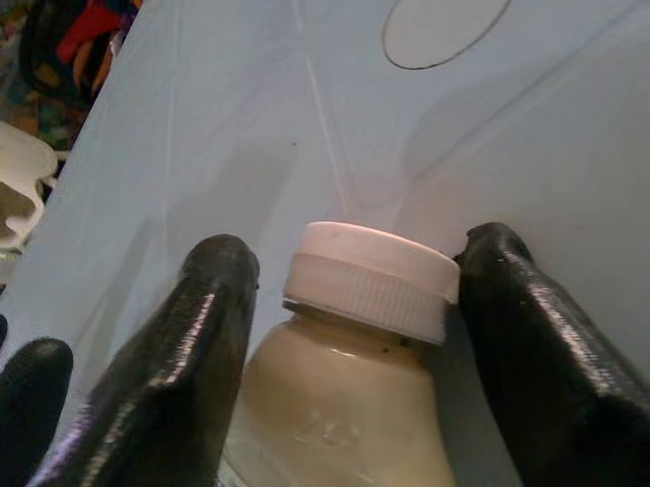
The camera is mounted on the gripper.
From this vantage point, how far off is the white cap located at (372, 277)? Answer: 8.3 cm
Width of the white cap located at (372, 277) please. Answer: 1.9 cm
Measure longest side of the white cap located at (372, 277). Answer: 3.8 cm
